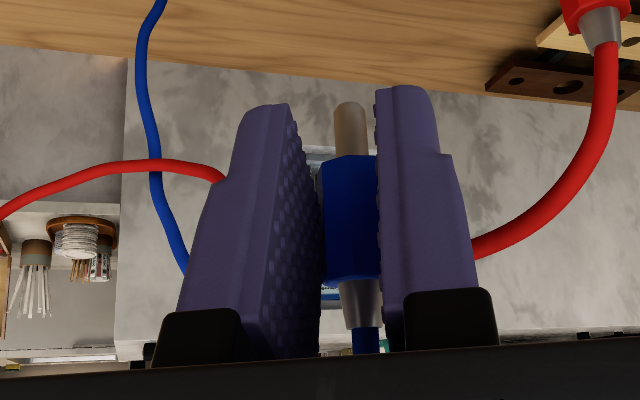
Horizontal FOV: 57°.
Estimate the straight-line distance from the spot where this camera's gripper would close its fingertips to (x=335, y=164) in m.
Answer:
0.004

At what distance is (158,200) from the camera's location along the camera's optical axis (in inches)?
10.47

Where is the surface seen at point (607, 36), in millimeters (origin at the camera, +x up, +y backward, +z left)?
(44, -159, -78)

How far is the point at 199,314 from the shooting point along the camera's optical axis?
0.08 m

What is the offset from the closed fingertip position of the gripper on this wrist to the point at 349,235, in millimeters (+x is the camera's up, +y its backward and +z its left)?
(-16, 3, 0)

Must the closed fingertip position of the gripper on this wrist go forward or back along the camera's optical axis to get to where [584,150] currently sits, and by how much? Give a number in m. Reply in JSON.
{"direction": "forward", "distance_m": 0.021}

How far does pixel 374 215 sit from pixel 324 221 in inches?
0.45

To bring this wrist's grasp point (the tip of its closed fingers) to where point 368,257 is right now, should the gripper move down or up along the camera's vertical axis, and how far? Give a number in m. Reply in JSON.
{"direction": "down", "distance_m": 0.021}

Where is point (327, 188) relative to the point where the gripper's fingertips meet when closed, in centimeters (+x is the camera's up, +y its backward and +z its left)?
(-0.6, -0.3, 0.4)

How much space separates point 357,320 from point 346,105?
5.1 centimetres

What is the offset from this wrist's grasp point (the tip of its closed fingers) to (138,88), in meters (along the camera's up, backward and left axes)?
(0.049, -0.167, 0.098)

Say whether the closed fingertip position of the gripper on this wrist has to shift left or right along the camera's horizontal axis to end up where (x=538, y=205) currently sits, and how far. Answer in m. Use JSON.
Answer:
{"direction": "right", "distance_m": 0.051}

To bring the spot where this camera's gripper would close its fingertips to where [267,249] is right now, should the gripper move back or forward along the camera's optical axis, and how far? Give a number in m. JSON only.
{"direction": "back", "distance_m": 0.039}

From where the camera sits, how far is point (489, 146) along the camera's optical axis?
6.297 ft

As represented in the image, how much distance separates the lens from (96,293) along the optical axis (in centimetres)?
287.1

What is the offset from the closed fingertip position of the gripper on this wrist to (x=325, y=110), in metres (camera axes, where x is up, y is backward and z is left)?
(0.263, -1.647, -0.011)

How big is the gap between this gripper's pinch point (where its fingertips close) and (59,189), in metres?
0.21

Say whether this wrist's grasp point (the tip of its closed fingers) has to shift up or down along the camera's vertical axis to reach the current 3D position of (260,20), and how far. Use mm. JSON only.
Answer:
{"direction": "up", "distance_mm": 164}

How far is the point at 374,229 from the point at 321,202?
1.5 centimetres

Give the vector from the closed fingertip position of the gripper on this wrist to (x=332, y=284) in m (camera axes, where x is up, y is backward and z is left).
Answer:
(-0.027, -0.002, 0.003)
